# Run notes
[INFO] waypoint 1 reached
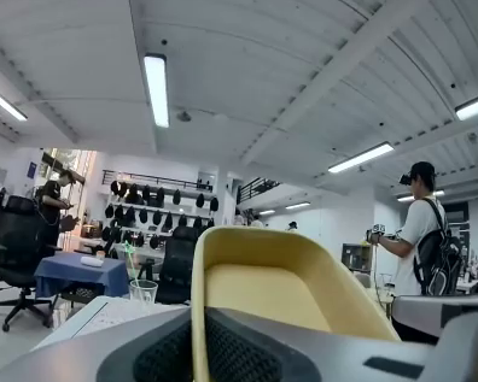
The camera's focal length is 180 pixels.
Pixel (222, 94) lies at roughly 7.9 ft from the camera.
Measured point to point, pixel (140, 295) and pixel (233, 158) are 13.4 ft apart.
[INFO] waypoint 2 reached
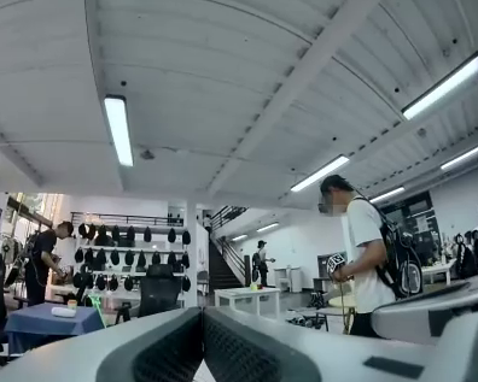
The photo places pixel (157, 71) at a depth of 5.3 ft.
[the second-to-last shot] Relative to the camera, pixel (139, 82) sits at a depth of 6.8 ft.
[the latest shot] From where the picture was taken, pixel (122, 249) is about 8.3 ft away.
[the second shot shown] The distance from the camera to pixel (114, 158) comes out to 8.8 ft.
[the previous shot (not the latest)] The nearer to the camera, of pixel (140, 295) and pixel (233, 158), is pixel (140, 295).
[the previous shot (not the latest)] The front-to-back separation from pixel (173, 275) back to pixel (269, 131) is 4.0 ft.
